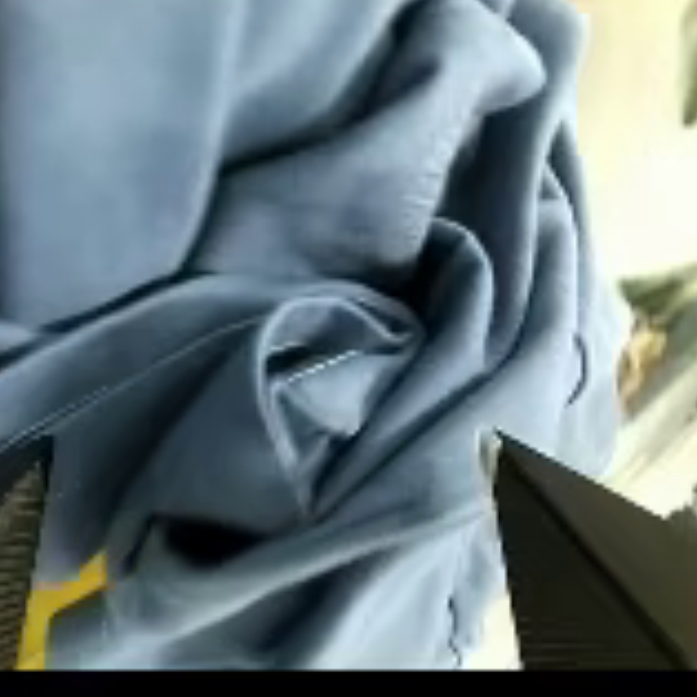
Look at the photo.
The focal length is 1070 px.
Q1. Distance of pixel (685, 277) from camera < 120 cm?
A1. Yes

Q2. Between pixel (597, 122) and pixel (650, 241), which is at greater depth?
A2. Pixel (650, 241)

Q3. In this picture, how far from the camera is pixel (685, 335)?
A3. 62.1 cm

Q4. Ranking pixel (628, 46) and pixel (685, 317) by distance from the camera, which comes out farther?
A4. Pixel (685, 317)

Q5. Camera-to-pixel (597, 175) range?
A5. 41.3 cm

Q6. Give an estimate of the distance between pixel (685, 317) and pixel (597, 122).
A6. 24.0 cm

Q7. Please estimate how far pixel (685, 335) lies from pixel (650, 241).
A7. 13.8 cm

